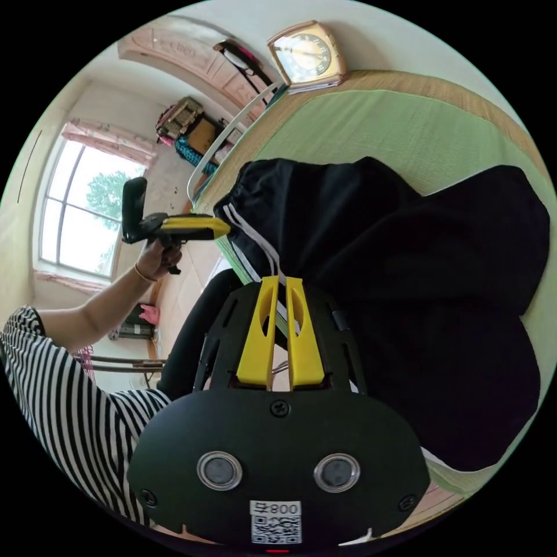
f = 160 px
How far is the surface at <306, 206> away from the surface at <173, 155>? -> I'd say 249.1 cm.
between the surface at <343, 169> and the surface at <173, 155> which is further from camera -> The surface at <173, 155> is the more distant one.
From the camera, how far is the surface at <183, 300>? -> I'd say 163.4 cm.
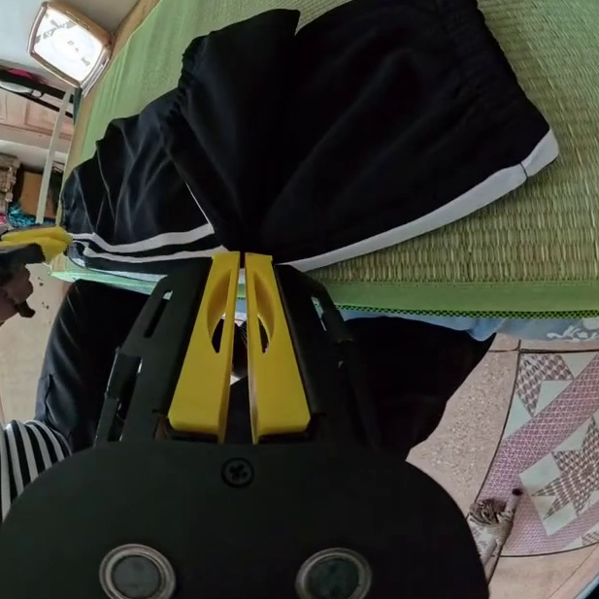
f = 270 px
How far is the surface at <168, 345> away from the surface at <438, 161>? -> I'd say 12.1 cm.
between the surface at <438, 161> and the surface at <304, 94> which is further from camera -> The surface at <304, 94> is the more distant one.
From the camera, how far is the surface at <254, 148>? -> I'd say 12.9 cm.
